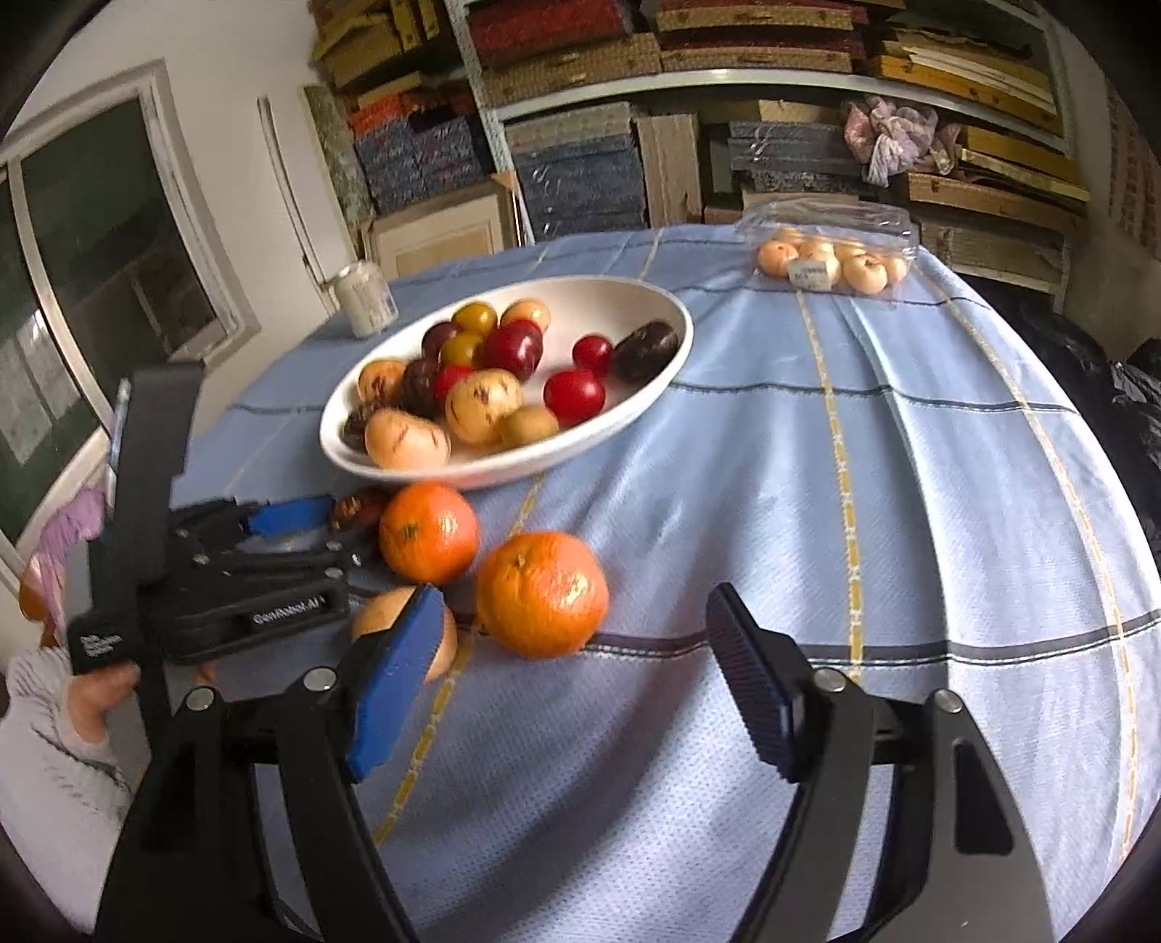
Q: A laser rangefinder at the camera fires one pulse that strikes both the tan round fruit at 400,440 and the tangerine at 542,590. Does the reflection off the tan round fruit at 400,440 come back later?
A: yes
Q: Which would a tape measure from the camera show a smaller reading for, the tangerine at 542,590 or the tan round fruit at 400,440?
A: the tangerine
